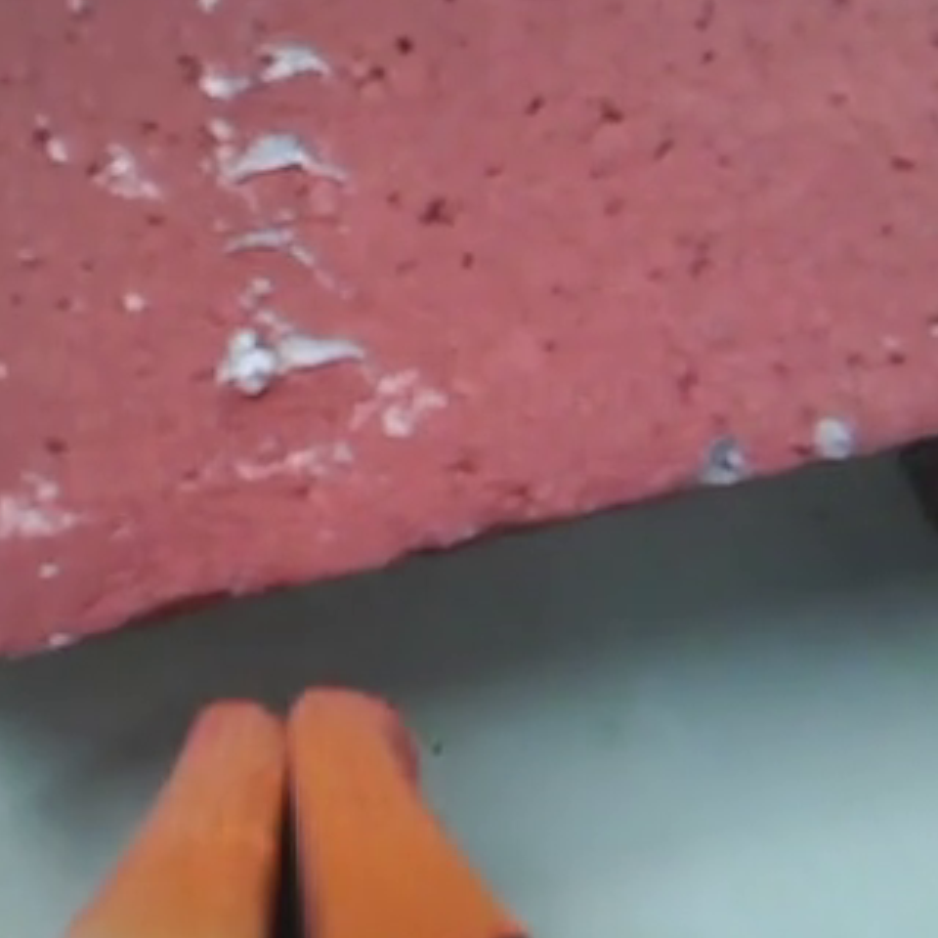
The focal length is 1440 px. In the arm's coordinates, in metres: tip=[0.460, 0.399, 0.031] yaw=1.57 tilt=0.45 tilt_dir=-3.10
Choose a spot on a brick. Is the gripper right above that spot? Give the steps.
Brick: at (364, 197)
Going straight down, the gripper lands at: (295, 749)
Offset right in the image ≈ 0.004 m
Offset up in the image ≈ 0.050 m
Image right, in the arm's axes = (cos(yaw), sin(yaw)) = (cos(1.57), sin(1.57)) = (0.001, 1.000)
Image up, in the arm's axes = (-sin(yaw), cos(yaw)) = (-1.000, 0.001)
Move = offset right × image right + offset up × image up = 0.004 × (0.001, 1.000) + 0.050 × (-1.000, 0.001) = (-0.050, 0.004) m
Target = tip + move = (0.460, 0.399) + (-0.050, 0.004) = (0.410, 0.403) m
Length of the move = √((-0.050)² + 0.004²) = 0.050 m
Lined up (within 0.02 m)? 0.050 ≥ 0.02, so no
